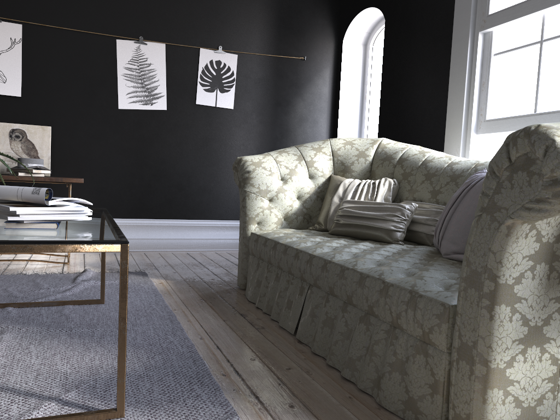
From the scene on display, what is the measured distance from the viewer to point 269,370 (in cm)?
198

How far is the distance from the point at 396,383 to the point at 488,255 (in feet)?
1.98

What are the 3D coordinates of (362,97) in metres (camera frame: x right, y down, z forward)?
(0.96, -1.42, 5.64)

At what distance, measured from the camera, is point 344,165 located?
3.52 metres

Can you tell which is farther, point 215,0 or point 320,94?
point 320,94

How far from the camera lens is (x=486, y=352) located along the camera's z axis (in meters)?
1.34

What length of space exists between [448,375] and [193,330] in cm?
134

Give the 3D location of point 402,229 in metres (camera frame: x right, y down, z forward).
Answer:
(0.68, 0.06, 2.72)

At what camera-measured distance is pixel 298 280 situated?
2.55 metres

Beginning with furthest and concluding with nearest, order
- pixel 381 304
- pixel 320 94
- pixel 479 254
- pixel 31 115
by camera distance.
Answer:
1. pixel 320 94
2. pixel 31 115
3. pixel 381 304
4. pixel 479 254

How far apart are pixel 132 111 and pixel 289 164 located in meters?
2.10

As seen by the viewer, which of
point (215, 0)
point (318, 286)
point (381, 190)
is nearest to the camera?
point (318, 286)

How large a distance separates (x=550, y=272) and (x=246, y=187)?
2.28 m

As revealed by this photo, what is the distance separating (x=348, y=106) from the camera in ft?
18.3

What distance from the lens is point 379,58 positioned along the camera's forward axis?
5.40m

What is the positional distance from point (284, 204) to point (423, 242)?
108 centimetres

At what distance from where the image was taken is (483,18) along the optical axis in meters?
3.41

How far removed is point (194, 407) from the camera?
5.29 feet

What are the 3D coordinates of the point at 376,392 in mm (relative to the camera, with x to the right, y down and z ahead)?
(349, 624, 1751)

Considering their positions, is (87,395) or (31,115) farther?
(31,115)

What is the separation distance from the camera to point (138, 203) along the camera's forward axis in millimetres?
4888

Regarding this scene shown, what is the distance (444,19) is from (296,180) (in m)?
1.87

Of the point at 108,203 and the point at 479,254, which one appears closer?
the point at 479,254
